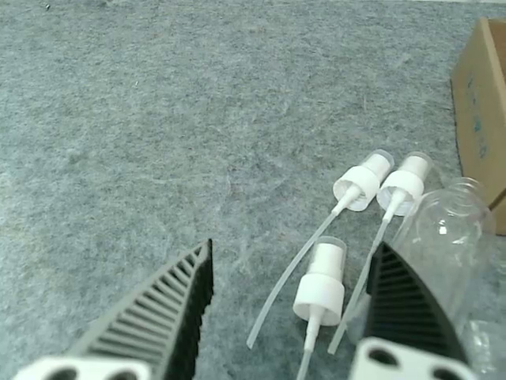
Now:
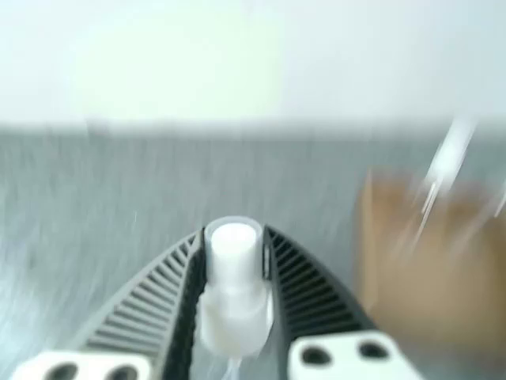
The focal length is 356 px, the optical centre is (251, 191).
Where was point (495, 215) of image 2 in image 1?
out of view
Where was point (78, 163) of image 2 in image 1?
[73, 28]
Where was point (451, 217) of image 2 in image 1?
out of view
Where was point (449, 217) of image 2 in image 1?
out of view
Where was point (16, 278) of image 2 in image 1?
out of view
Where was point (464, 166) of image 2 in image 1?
out of view
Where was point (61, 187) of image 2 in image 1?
[48, 51]
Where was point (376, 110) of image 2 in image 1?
out of view
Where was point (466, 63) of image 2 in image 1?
out of view
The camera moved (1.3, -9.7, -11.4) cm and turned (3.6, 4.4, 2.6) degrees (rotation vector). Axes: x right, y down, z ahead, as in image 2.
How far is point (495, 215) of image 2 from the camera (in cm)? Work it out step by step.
Match in image 1: out of view, so can't triangulate
Estimated depth ≈ 38.5 cm
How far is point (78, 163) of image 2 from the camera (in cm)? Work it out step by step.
Match in image 1: (73, 28)
Lens distortion: small
With the camera's turn undone = (73, 28) rotated by (-3.6, -4.4, -2.6) degrees = (36, 57)
Disparity in y = 57 - 163 = -106 px
Pixels from centre = 57 - 191 = -134 px
Depth = (focal length * move down - pixels from centre * move ahead) / disparity = (356 * (-9.7) - (-134) * (-11.4)) / (-106) = (-3453.2 - 1527.6) / (-106) = -4980.8 / (-106) = 47.0 cm
